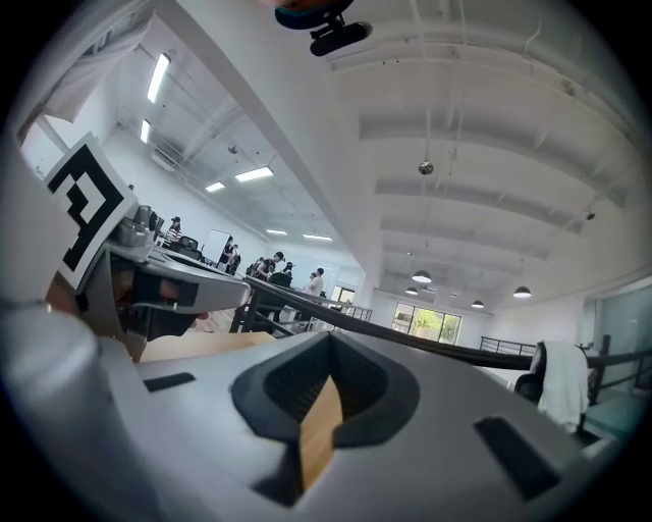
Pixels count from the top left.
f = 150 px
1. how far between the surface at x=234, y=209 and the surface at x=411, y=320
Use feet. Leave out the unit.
27.2
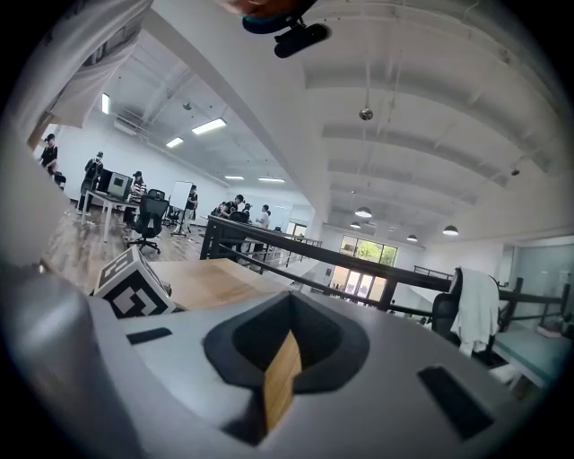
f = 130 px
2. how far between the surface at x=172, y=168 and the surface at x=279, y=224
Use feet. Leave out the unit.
17.5
